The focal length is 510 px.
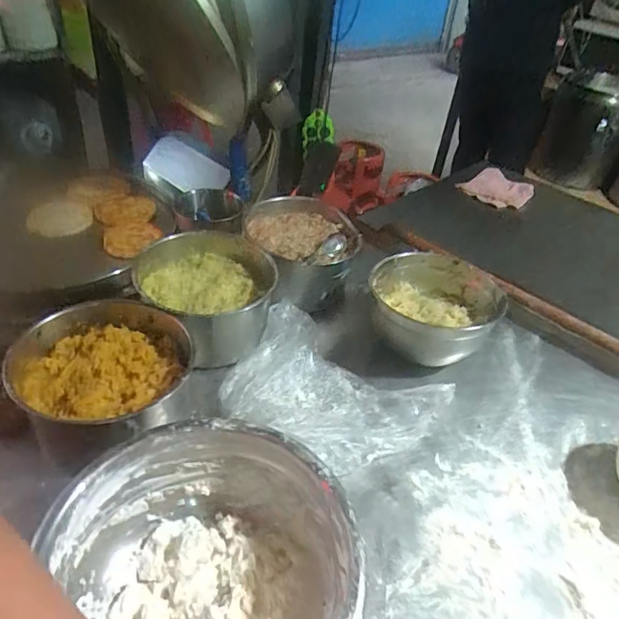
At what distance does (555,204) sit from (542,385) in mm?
686

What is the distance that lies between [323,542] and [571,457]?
1.290 ft

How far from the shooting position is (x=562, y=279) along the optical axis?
4.604 ft

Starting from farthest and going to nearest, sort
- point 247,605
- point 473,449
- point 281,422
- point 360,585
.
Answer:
point 473,449 > point 281,422 > point 247,605 > point 360,585

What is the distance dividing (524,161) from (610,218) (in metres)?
1.09

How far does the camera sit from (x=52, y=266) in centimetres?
105.7

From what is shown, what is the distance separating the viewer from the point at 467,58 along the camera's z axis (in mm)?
2147

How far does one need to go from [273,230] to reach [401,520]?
1.739 ft

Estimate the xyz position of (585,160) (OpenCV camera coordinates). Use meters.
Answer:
(1.197, -0.645, 2.213)

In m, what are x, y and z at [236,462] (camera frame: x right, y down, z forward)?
(-0.081, 0.170, 0.561)

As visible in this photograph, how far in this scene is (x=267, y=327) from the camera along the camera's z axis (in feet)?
2.56

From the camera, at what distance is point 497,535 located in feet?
1.97

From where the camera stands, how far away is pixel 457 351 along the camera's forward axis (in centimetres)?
75.8

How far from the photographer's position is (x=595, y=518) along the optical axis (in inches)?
24.64

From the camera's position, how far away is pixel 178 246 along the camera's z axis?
0.84 metres

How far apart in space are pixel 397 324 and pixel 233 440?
31.7 centimetres

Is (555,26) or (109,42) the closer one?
(109,42)

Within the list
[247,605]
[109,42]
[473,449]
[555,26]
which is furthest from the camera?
[555,26]

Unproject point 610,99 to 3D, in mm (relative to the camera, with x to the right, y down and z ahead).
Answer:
(1228, -855, 2084)

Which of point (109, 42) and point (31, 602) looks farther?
point (109, 42)

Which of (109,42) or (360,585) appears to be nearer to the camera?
(360,585)

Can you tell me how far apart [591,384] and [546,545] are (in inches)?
12.98

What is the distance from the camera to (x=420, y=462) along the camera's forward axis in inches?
26.50
